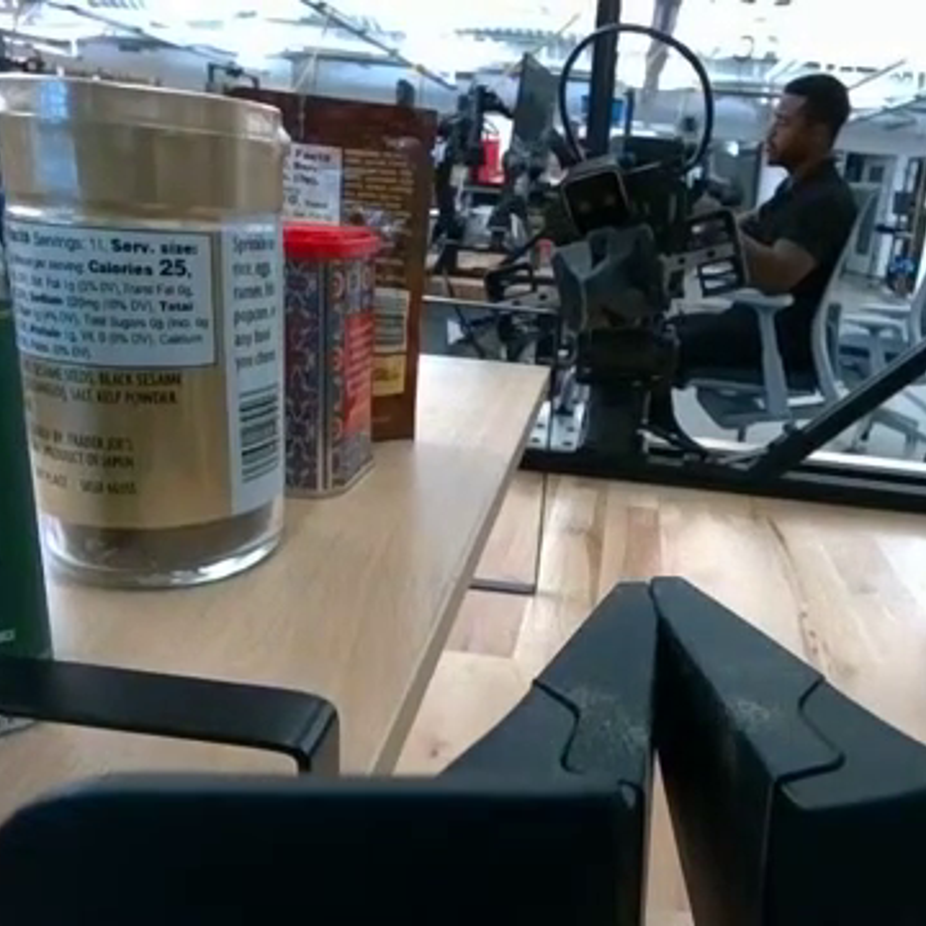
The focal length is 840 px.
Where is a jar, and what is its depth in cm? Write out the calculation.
Position in the image: (145, 196)
Edge pixels: (133, 585), (136, 88)
Apparent span = sqrt((136 - 133)^2 + (585 - 88)^2) = 497 px
Physical span ≈ 10.9 cm
Distance from the camera = focal length * physical span / apparent span = 840 * 10.9 / 497 = 18.4 cm
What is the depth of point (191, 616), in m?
0.186
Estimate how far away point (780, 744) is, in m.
0.064
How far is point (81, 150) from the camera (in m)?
0.167
